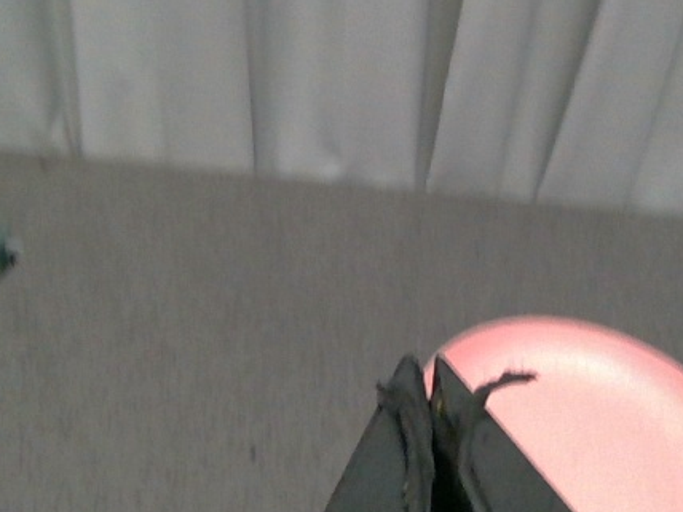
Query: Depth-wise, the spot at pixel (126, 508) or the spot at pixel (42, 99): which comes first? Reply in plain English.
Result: In the depth comparison of the spot at pixel (126, 508) and the spot at pixel (42, 99), the closer one is the spot at pixel (126, 508).
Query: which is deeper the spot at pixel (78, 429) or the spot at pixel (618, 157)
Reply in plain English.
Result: Comparing how far the spot at pixel (78, 429) and the spot at pixel (618, 157) are from the camera, the farther is the spot at pixel (618, 157).
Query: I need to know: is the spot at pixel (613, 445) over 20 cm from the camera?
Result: Yes
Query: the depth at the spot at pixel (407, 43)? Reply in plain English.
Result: From where the picture was taken, the spot at pixel (407, 43) is about 64.5 cm away.
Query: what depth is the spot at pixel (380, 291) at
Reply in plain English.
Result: The depth of the spot at pixel (380, 291) is 57.5 cm.
